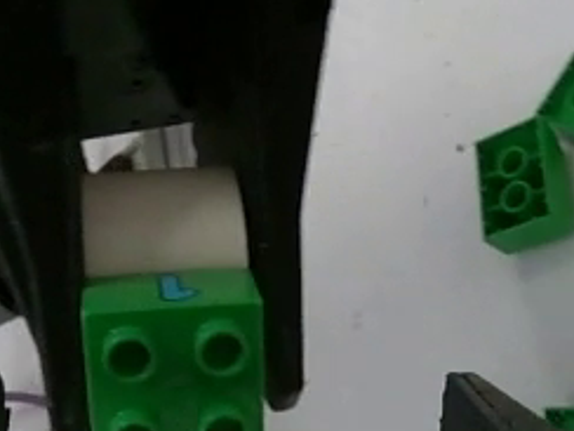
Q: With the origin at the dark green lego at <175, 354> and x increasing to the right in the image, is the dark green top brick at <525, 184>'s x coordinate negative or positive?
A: positive
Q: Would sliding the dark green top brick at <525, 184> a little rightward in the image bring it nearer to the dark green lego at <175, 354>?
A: no
